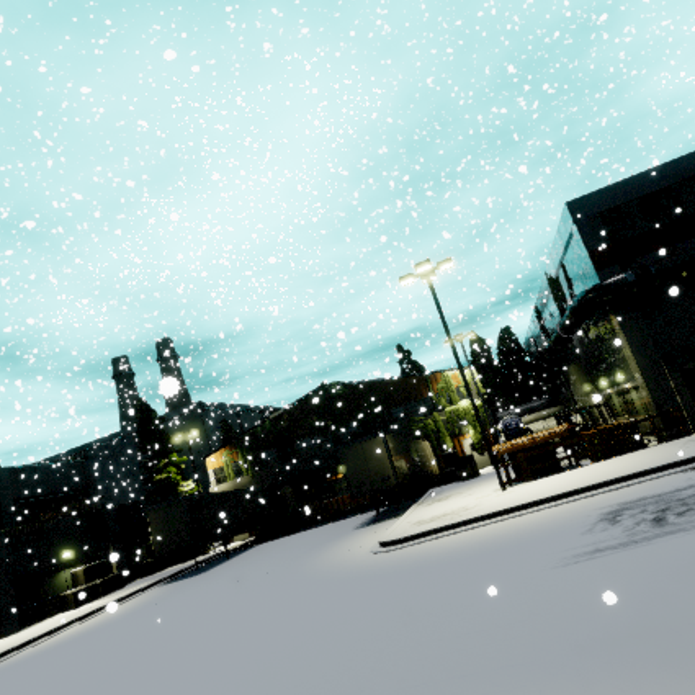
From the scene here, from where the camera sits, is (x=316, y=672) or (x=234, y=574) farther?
(x=234, y=574)

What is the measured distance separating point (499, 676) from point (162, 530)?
87.9 feet

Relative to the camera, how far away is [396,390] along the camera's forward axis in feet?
138

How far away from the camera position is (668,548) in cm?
889

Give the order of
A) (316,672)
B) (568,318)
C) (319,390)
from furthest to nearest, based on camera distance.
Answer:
1. (319,390)
2. (568,318)
3. (316,672)

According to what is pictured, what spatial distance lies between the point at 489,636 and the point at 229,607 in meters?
11.0

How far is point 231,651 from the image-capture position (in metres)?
11.1

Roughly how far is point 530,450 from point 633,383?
6.08m

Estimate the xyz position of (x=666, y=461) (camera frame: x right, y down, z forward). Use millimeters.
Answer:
(9635, 3510, 15626)

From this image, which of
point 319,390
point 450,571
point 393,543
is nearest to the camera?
point 450,571

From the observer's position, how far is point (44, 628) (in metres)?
23.4

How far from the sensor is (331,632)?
1024cm

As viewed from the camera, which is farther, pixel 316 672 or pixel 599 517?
pixel 599 517

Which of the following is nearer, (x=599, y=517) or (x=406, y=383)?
(x=599, y=517)

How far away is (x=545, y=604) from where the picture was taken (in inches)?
321

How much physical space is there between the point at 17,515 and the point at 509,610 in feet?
129

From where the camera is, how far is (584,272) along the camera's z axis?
83.2 ft

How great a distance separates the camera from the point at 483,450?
39.3 meters

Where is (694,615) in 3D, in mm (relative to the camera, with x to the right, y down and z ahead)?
(4218, 3281, 6246)

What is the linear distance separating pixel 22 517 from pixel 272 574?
2671 centimetres

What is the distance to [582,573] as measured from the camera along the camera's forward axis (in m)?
9.01

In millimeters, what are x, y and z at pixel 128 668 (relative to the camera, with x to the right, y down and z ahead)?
(-5292, 7802, 12527)

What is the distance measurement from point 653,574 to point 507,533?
6.34 metres
